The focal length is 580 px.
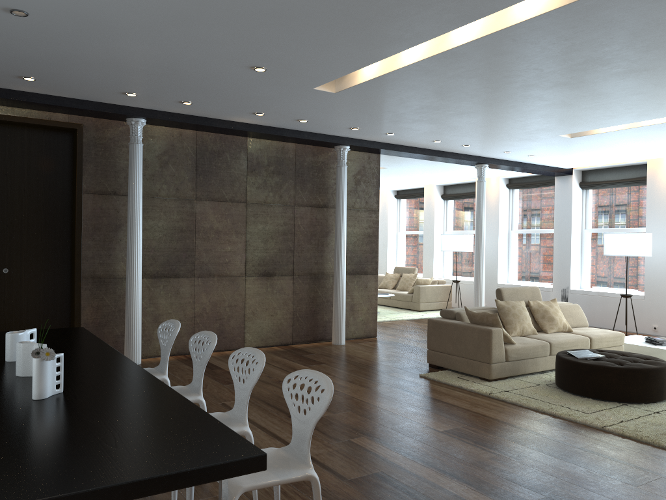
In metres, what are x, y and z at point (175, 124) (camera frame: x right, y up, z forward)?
(-1.92, 1.54, 7.04)

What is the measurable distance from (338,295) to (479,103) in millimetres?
3486

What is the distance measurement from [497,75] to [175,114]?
12.3 feet

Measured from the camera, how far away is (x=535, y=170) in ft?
35.1

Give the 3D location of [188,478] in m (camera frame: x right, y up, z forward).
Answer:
(-0.46, -0.72, 1.83)

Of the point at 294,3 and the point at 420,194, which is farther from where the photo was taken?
the point at 420,194

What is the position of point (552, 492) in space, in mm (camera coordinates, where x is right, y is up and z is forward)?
(1309, -1445, 3439)

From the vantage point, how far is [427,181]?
13621 mm

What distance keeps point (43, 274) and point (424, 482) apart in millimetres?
5201

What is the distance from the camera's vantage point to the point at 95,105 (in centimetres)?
640

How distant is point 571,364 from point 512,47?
123 inches

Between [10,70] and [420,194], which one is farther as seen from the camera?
[420,194]

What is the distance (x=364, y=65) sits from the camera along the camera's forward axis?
4.95m

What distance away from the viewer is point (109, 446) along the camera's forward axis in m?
2.02

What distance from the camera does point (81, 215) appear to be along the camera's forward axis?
6.73 metres

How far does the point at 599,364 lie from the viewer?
5516 mm

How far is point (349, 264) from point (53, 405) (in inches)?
257

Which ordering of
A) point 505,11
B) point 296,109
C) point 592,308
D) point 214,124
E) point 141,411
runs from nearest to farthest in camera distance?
point 141,411
point 505,11
point 296,109
point 214,124
point 592,308

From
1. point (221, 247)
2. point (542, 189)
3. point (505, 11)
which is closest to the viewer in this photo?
point (505, 11)

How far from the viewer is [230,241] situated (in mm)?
7765

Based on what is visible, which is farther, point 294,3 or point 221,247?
point 221,247

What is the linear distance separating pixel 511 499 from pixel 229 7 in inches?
138

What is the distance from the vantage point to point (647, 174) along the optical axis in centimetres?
998
